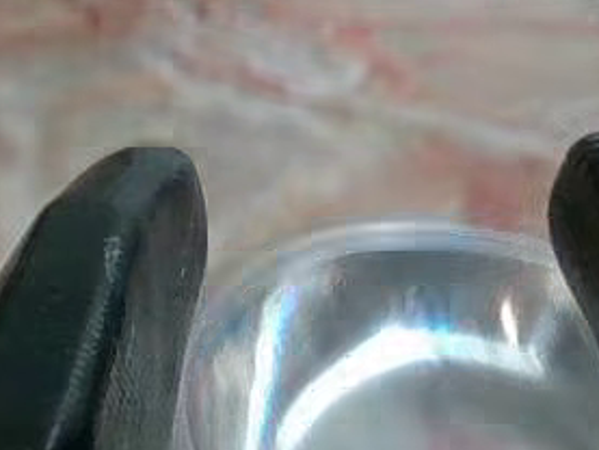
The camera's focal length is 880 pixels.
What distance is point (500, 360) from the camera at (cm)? about 31.0 cm
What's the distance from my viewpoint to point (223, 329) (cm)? about 28.0 cm
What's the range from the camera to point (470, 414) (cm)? about 30.1 cm
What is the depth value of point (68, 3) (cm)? about 66.1 cm
